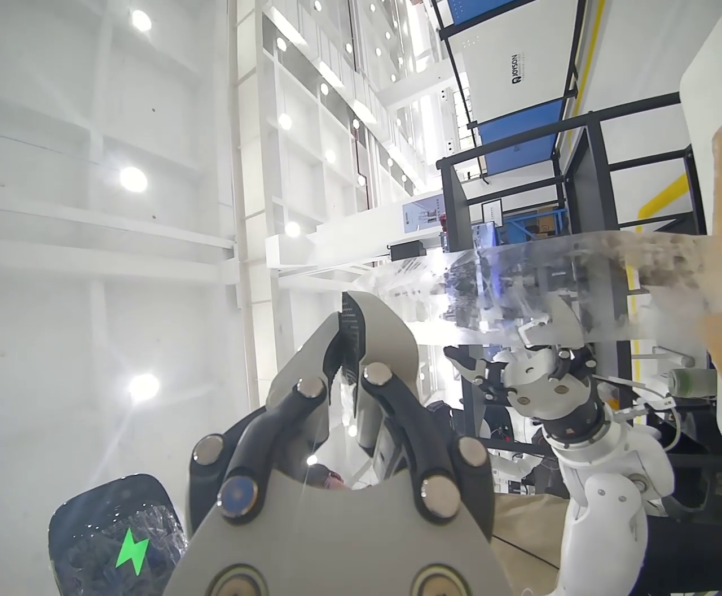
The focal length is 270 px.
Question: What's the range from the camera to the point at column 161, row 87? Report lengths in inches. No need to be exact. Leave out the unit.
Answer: 130

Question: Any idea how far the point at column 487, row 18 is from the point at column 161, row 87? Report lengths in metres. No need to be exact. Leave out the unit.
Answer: 3.90

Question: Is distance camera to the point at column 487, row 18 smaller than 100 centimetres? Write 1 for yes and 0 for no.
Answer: 0

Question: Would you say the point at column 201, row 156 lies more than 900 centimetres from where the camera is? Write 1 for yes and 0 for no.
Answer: 0

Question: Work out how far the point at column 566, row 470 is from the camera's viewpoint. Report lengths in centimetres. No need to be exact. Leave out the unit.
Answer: 30

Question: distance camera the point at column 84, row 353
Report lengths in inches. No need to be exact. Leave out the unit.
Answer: 99

